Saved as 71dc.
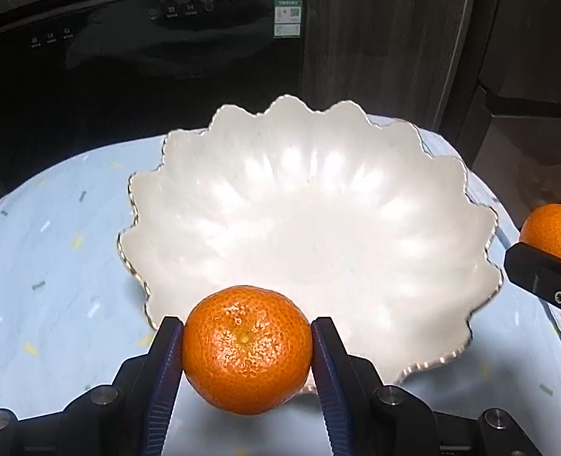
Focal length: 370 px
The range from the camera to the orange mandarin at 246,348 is 4 in.
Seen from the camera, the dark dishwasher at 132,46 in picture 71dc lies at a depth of 19 in.
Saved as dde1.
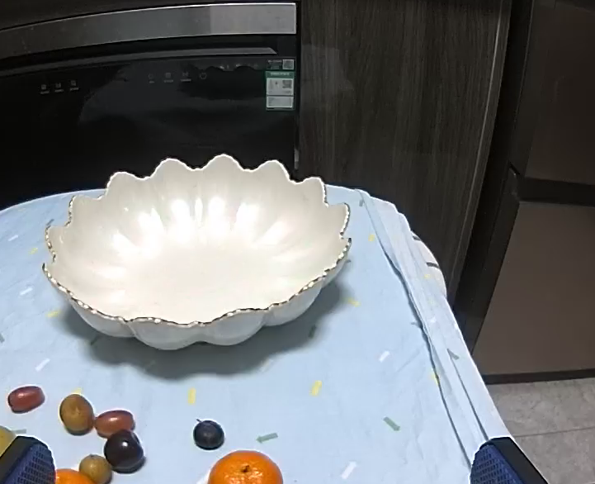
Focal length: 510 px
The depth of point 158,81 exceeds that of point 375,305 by 12 in.
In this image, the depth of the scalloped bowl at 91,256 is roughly 19 in.
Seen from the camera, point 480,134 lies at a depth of 32 in.
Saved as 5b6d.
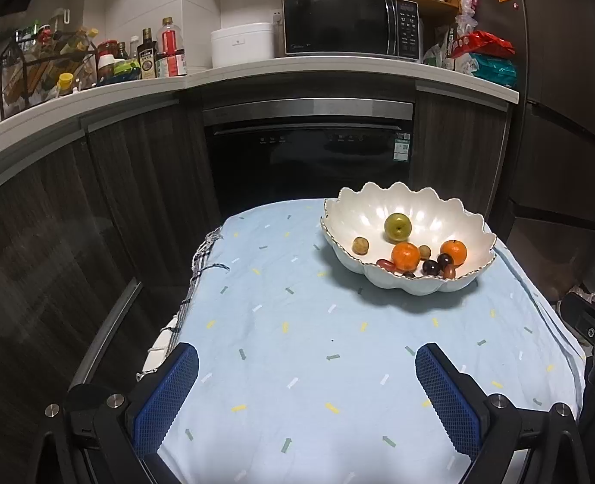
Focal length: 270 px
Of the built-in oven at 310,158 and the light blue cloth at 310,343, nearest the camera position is the light blue cloth.
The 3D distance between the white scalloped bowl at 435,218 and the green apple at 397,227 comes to 4 in.
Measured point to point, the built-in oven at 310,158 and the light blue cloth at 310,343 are 22 in apart.
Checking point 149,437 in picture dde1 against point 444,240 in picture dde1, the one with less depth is point 149,437 in picture dde1.
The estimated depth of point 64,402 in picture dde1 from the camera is 13 in.
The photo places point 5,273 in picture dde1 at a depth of 19 in.
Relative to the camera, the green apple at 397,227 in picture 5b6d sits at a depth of 16 in.
